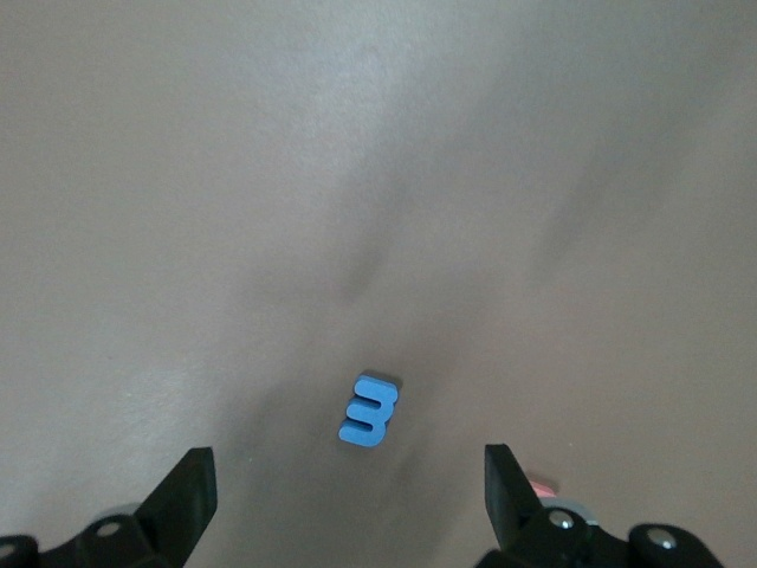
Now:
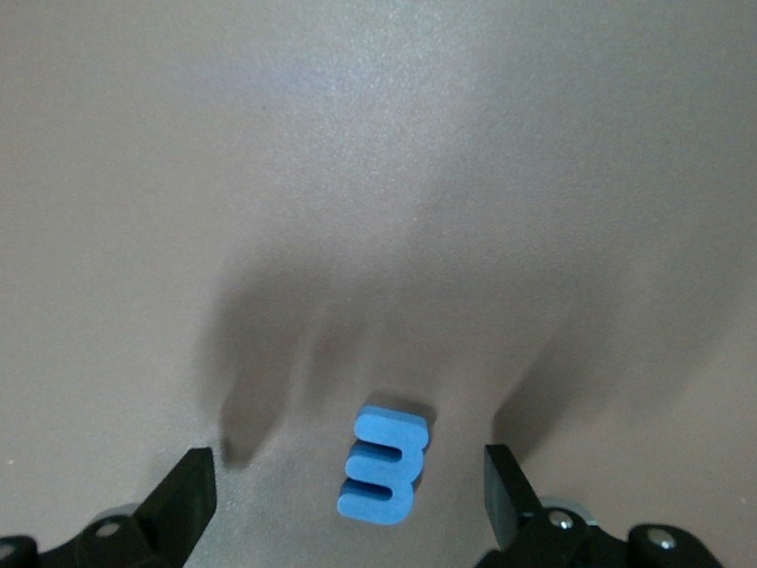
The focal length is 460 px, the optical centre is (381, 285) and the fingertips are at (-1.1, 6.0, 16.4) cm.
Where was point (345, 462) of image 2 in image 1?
[345, 407]
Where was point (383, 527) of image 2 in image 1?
[365, 448]
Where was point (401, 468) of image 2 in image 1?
[380, 413]
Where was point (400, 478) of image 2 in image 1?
[378, 419]
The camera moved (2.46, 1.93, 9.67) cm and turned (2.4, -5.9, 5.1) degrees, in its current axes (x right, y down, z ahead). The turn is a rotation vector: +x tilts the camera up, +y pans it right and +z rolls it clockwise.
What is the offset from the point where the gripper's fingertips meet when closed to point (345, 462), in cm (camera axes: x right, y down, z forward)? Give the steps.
Same point in image 1: (345, 407)
Lens distortion: small
With the camera's turn undone = (345, 407) rotated by (-2.4, 5.9, -5.1) degrees = (404, 428)
Parallax in x = 404 - 345 = 59 px
Pixels from centre = 404 - 381 = 23 px
Depth = (focal length · move right - pixels from centre · move ahead) / parallax = (460 · 2.46 - 23 · 9.67) / 59 = (1131.6 - 222.41) / 59 = 909.19 / 59 = 15.4 cm
Right of the camera = (x - centre x) · depth / focal length = (345 - 381) · 15.4 / 460 = -1.2 cm
Down from the camera = (y - centre y) · depth / focal length = (462 - 285) · 15.4 / 460 = 5.9 cm
From the fingertips = (right, down, depth) - fingertips = (-1.2, 5.9, 15.4) - (-1.1, 6.0, 16.4) = (-0.1, -0.1, -1.0) cm
If I closed now, would that point be between the fingertips? yes
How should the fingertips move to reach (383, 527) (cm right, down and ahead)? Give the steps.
Same point in image 1: (365, 448)
Lens distortion: small
With the camera's turn undone = (365, 448) rotated by (-2.4, 5.9, -5.1) degrees = (428, 469)
Parallax in y = 469 - 527 = -58 px
Pixels from centre = 469 - 285 = 184 px
Depth = (focal length · move down - pixels from centre · move ahead) / parallax = (460 · 1.93 - 184 · 9.67) / (-58) = (887.8 - 1779.28) / (-58) = -891.48 / (-58) = 15.4 cm
Right of the camera = (x - centre x) · depth / focal length = (383 - 381) · 15.4 / 460 = 0.1 cm
Down from the camera = (y - centre y) · depth / focal length = (527 - 285) · 15.4 / 460 = 8.1 cm
From the fingertips = (right, down, depth) - fingertips = (0.1, 8.1, 15.4) - (-1.1, 6.0, 16.4) = (1.2, 2.1, -1.0) cm
If I closed now, would that point be between the fingertips? no
